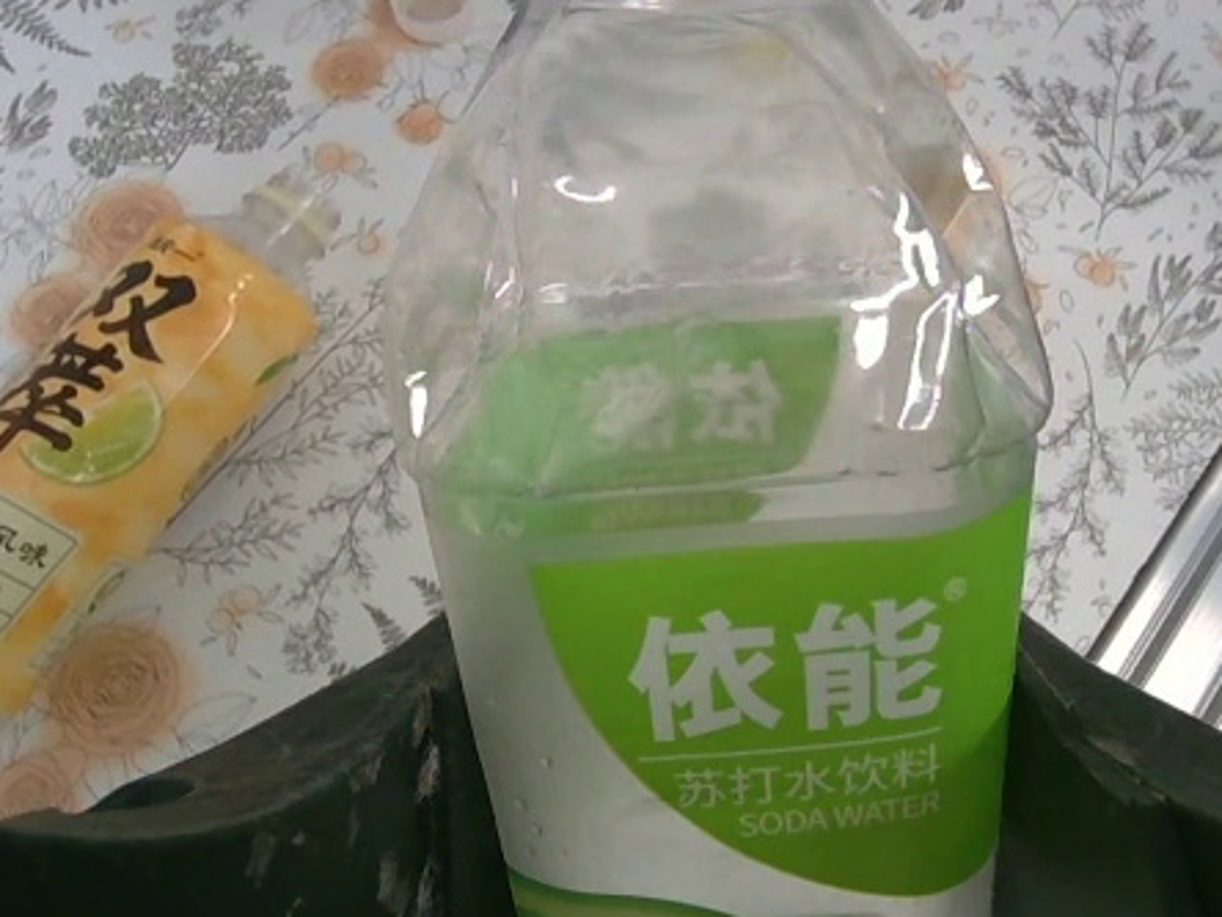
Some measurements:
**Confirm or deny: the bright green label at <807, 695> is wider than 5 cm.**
no

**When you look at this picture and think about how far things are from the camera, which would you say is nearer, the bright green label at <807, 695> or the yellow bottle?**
the bright green label

